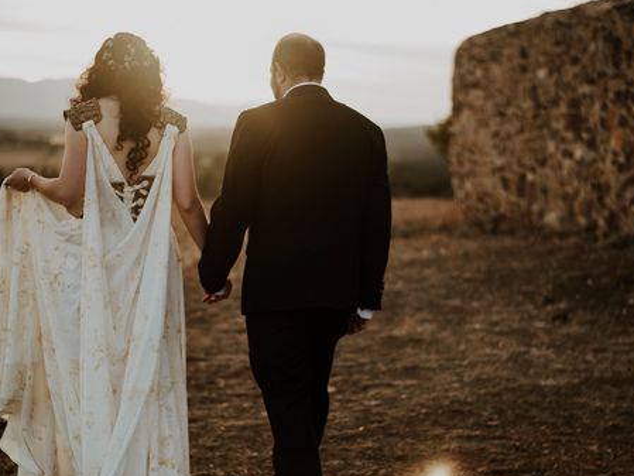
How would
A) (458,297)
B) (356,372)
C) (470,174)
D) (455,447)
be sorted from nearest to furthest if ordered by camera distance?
(455,447)
(356,372)
(458,297)
(470,174)

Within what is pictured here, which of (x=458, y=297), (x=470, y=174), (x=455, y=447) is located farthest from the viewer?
(x=470, y=174)

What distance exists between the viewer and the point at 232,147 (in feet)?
12.5

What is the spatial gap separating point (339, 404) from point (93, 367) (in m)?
2.93

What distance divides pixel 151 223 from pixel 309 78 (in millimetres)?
881

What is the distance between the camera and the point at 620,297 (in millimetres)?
8631

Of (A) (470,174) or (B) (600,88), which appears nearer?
(B) (600,88)

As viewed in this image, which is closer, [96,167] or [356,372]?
[96,167]

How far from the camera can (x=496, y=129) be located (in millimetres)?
14240

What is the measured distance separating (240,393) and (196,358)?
1120 mm

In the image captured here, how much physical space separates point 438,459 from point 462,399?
47.2 inches

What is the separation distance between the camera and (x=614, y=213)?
1104 cm

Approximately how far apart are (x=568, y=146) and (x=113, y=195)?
940 centimetres

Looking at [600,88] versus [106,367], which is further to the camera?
[600,88]

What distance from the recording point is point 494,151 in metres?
14.3

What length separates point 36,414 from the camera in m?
4.10

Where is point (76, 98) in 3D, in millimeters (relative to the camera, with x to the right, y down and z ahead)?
(-963, -561, 3769)

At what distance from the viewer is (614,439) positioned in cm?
529

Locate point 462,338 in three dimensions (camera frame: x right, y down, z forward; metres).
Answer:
(1.24, 0.85, 7.98)

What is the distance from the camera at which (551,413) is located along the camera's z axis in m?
5.87

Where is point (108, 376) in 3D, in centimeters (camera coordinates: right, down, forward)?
(-81, 53, 362)

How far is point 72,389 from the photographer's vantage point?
3.81m

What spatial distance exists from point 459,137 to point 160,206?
40.6 feet
